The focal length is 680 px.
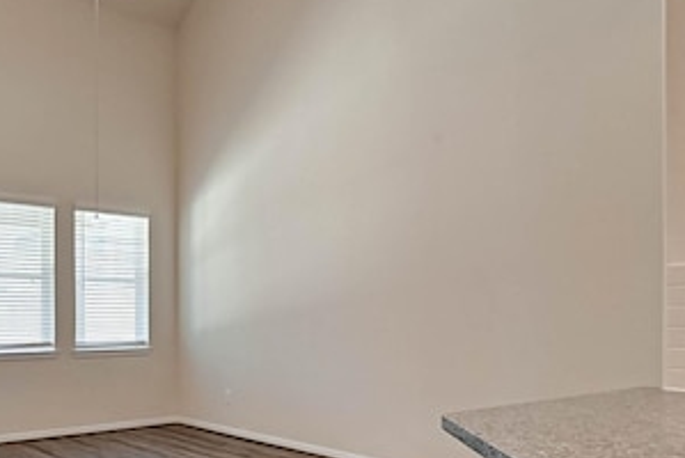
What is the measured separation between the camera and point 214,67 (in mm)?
6894

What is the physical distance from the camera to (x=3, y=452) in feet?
16.8

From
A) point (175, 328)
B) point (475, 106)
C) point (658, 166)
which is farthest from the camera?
point (175, 328)

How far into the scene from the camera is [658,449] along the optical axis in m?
1.37

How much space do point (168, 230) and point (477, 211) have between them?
3657 millimetres

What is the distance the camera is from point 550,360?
4184 millimetres

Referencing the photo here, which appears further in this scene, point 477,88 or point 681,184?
point 477,88

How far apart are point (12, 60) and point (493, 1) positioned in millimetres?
4139

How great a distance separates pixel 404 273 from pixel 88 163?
134 inches

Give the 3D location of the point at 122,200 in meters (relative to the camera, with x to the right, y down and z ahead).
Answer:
(-2.24, -0.29, 6.67)

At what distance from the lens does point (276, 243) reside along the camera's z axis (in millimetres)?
5957

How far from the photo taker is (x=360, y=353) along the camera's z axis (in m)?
5.13

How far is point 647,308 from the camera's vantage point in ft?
12.7

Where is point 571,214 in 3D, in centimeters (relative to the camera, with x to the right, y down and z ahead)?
(124, -6, 420)

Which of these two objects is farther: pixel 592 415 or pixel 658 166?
pixel 658 166

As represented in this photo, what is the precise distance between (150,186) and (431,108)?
3.31 meters

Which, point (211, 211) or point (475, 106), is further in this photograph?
point (211, 211)

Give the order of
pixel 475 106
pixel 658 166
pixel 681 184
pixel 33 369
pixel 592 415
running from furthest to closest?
1. pixel 33 369
2. pixel 475 106
3. pixel 658 166
4. pixel 681 184
5. pixel 592 415

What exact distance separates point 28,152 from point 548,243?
177 inches

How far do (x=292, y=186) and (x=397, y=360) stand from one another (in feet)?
5.98

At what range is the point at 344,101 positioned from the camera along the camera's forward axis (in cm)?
549

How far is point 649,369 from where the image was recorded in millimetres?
3840

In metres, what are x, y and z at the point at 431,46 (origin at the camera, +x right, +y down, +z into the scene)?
(0.54, -1.20, 4.96)
